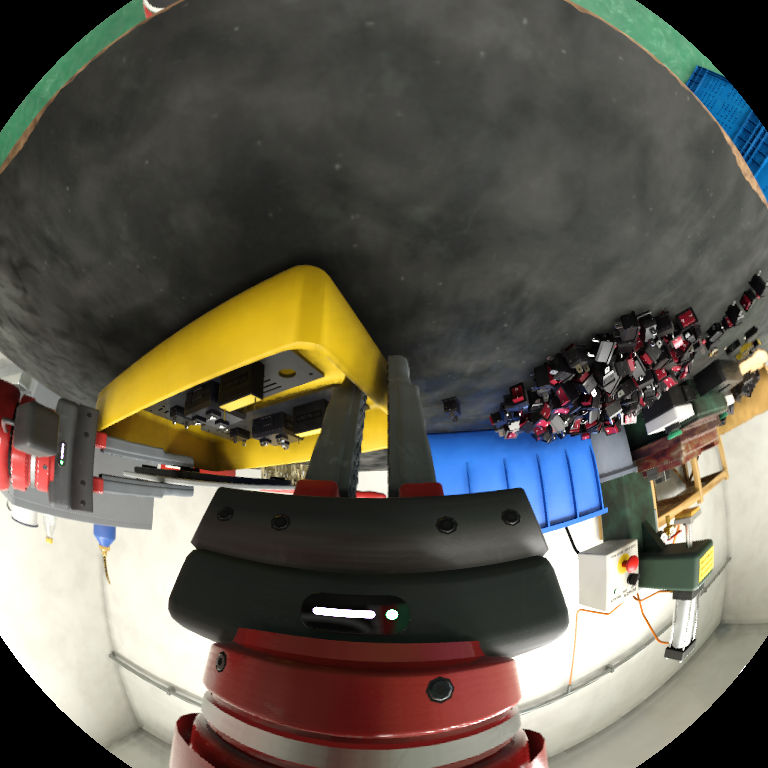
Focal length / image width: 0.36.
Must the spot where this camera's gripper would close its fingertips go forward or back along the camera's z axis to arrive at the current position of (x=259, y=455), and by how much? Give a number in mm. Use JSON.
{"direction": "forward", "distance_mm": 106}

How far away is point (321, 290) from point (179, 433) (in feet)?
0.906

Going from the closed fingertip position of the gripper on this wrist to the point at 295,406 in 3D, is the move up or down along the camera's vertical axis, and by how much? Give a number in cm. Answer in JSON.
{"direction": "down", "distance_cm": 2.8}

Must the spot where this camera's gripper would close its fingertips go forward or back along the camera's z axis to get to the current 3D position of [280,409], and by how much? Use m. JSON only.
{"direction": "forward", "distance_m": 0.054}

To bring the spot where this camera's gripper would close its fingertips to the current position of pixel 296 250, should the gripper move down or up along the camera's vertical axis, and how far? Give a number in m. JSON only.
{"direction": "up", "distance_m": 0.050}

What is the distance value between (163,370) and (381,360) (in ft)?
0.414

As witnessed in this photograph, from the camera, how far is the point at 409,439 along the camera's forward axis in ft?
0.311

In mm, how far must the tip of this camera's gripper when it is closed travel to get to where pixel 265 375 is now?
75

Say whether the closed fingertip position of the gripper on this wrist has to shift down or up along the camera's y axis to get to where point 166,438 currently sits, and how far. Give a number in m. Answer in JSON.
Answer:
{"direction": "down", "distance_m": 0.069}

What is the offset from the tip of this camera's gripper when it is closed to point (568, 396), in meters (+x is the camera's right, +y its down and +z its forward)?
(0.163, 0.020, 0.034)

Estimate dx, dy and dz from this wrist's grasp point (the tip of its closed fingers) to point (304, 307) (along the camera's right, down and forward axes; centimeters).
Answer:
(-2.5, -1.8, -7.5)

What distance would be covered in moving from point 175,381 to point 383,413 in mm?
177

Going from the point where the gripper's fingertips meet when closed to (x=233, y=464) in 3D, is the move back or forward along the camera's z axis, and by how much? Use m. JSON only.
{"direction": "forward", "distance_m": 0.113}

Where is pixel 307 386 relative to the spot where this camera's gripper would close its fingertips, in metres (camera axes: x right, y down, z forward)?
(-0.055, 0.011, 0.038)

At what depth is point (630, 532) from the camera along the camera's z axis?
1.239 ft

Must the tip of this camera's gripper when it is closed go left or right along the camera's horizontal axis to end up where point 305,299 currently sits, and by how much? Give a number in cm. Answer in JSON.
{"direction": "left", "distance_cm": 2.5}

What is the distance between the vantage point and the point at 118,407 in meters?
0.125

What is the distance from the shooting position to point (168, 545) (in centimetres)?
87.6

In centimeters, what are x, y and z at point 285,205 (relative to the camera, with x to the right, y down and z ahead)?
(-3.9, -7.0, 8.8)

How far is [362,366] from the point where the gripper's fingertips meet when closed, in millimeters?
42
